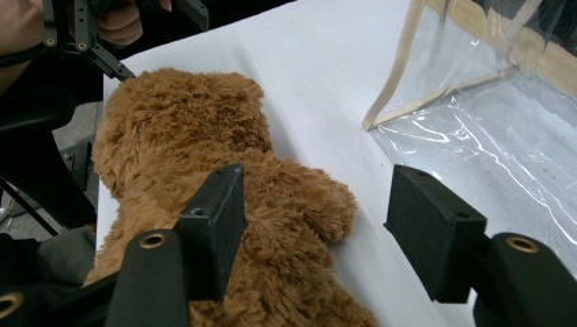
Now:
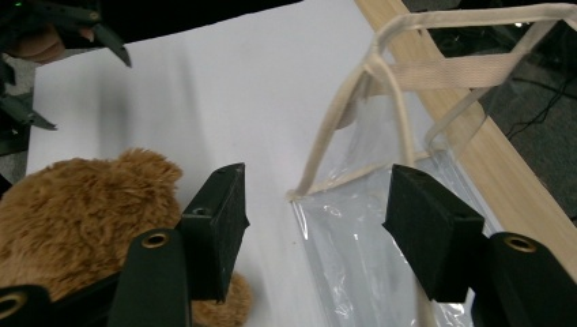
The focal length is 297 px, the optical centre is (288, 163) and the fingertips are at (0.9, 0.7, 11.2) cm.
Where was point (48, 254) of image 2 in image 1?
[161, 122]
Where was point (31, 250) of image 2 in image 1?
[146, 119]
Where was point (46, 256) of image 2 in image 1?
[160, 124]
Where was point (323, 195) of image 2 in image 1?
[398, 121]
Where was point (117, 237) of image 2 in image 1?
[221, 119]
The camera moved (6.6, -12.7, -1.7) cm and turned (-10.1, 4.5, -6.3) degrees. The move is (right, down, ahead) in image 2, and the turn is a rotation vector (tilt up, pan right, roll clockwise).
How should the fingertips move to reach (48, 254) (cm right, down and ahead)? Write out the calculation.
Same point in image 1: (161, 122)
Lens distortion: small
With the camera's turn undone = (161, 122) rotated by (10.1, -4.5, 6.3) degrees = (134, 48)
Disparity in y = 48 - 254 = -206 px
Pixels from centre = 48 - 163 = -115 px
Depth = (focal length * move down - pixels from centre * move ahead) / disparity = (297 * (-12.7) - (-115) * (-1.7)) / (-206) = (-3771.9 - 195.5) / (-206) = -3967.4 / (-206) = 19.3 cm
Right of the camera ~ -15.8 cm
Down from the camera ~ 6.0 cm
Offset = (right, down, depth) - fingertips = (-15.8, 6.0, 19.3) - (0.9, 0.7, 11.2) = (-16.7, 5.3, 8.1) cm
Is that point where the fingertips would close? no
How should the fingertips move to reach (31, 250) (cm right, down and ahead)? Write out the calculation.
Same point in image 1: (146, 119)
Lens distortion: small
With the camera's turn undone = (146, 119) rotated by (10.1, -4.5, 6.3) degrees = (118, 42)
Disparity in y = 42 - 250 = -208 px
Pixels from centre = 42 - 163 = -121 px
Depth = (focal length * move down - pixels from centre * move ahead) / disparity = (297 * (-12.7) - (-121) * (-1.7)) / (-208) = (-3771.9 - 205.7) / (-208) = -3977.6 / (-208) = 19.1 cm
Right of the camera ~ -16.7 cm
Down from the camera ~ 5.6 cm
Offset = (right, down, depth) - fingertips = (-16.7, 5.6, 19.1) - (0.9, 0.7, 11.2) = (-17.6, 4.9, 7.9) cm
Is that point where the fingertips would close? no
